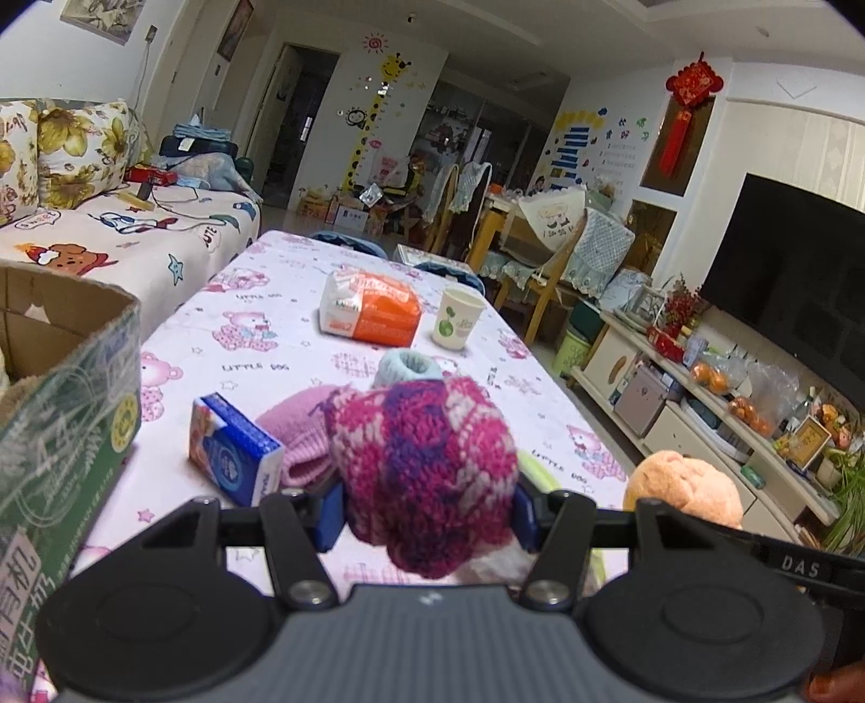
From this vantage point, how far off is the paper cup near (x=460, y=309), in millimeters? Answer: ~548 mm.
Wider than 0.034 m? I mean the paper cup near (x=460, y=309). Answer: Yes.
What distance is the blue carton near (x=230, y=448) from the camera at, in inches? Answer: ~8.3 in.
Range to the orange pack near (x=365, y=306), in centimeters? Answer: ~47.4 cm.
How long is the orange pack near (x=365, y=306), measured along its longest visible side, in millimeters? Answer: ~124 mm.
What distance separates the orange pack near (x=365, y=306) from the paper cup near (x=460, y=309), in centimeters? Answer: ~14.1 cm.
